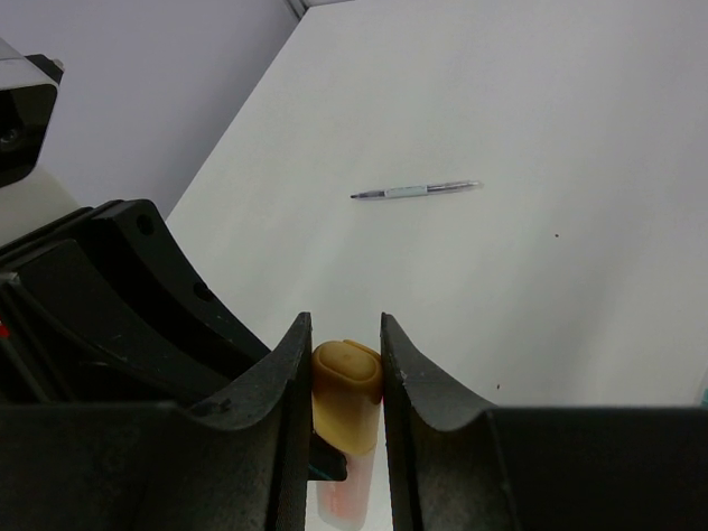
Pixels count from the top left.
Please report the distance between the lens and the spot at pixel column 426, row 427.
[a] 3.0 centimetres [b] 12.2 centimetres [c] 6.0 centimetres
c
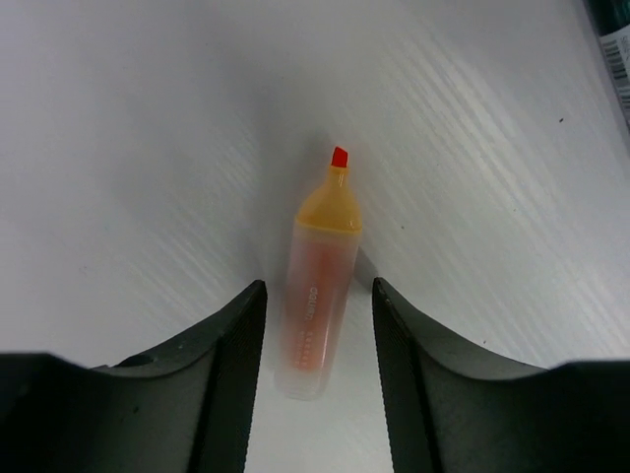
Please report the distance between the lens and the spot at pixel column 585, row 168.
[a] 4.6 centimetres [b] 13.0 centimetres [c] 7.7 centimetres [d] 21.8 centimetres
b
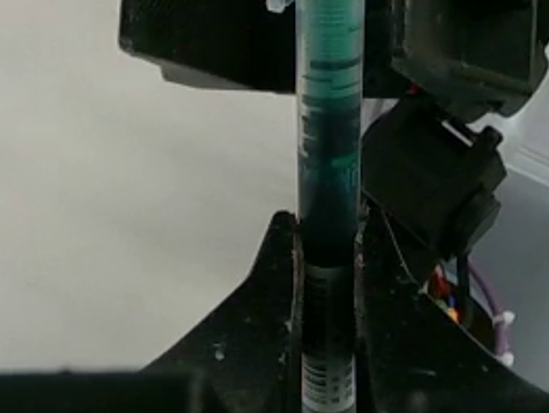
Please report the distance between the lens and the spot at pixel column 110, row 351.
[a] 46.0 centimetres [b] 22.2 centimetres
a
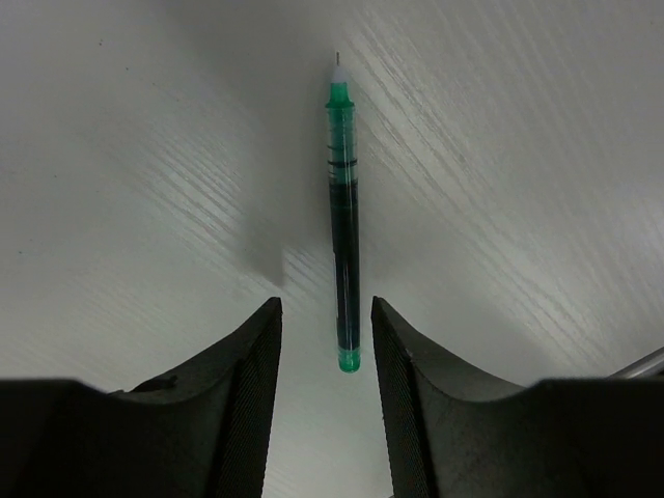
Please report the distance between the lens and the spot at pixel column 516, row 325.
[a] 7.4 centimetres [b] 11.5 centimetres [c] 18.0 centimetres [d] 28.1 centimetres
c
